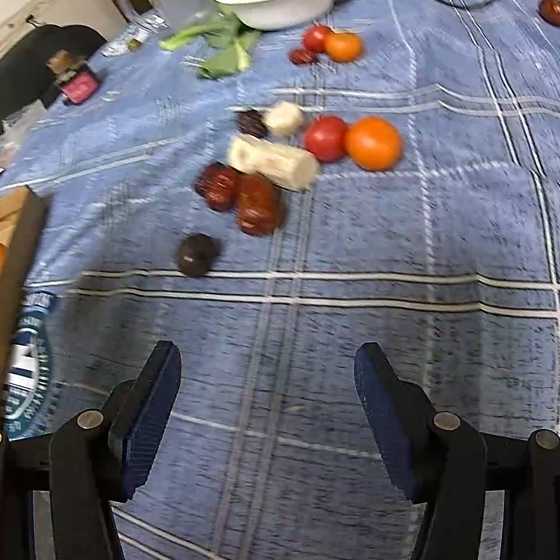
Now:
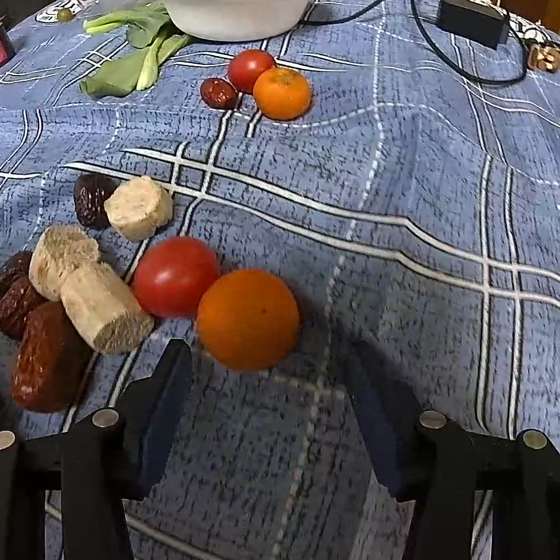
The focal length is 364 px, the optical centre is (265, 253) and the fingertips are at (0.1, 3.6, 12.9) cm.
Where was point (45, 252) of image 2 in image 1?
[242, 142]
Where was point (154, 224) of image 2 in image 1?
[297, 123]
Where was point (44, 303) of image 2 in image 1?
[245, 175]
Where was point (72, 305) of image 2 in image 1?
[273, 162]
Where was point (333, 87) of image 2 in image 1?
[373, 35]
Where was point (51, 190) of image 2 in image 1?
[216, 128]
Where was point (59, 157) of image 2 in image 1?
[203, 119]
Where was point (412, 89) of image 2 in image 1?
[422, 24]
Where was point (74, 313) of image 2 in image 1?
[275, 166]
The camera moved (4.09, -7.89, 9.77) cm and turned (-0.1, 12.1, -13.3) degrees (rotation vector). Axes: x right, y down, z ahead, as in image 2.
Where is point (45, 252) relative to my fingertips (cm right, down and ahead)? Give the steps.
In image 1: (242, 142)
Lens distortion: too large to triangulate
Depth by eye ≈ 12.5 cm
Right of the camera ≈ -8.7 cm
Down from the camera ≈ 0.0 cm
Offset = (right, down, depth) - fingertips = (-8.7, 0.0, 12.5) - (0.1, 3.6, 12.9) = (-8.8, -3.6, -0.4) cm
If I closed now, would that point be between the fingertips? no
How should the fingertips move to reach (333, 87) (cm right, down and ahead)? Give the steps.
In image 1: (373, 35)
Lens distortion: too large to triangulate
Depth by eye ≈ 19.8 cm
Right of the camera ≈ 4.1 cm
Down from the camera ≈ -9.9 cm
Offset = (right, down, depth) - fingertips = (4.1, -9.9, 19.8) - (0.1, 3.6, 12.9) = (4.0, -13.5, 6.9) cm
If I closed now, would that point be between the fingertips? no
